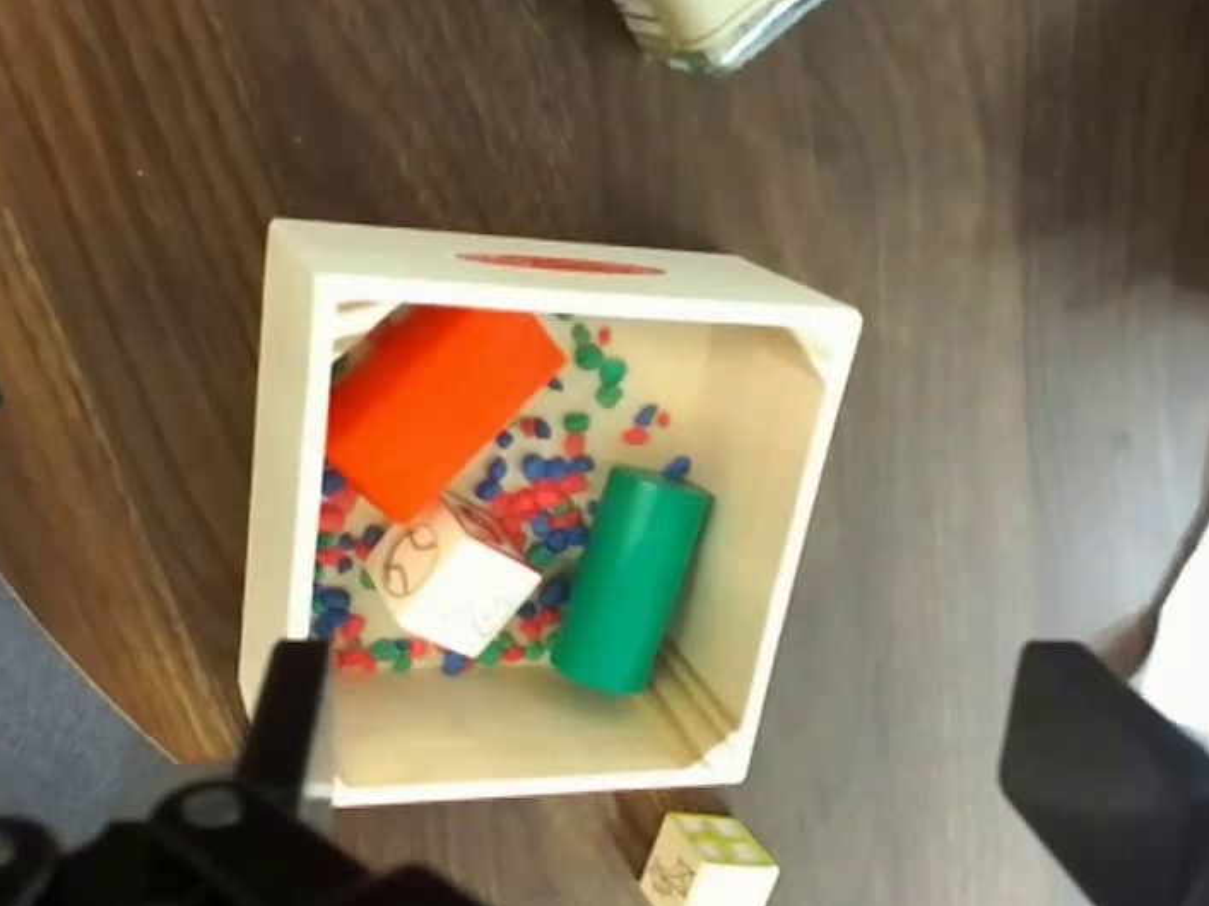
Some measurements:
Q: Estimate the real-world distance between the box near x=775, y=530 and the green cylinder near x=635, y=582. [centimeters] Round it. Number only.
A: 4
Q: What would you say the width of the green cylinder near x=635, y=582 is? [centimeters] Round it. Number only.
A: 3
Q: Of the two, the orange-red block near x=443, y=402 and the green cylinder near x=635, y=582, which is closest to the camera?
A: orange-red block
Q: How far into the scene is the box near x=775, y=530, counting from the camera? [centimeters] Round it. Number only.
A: 33
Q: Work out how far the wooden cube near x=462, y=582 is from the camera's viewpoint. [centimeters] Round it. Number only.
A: 33
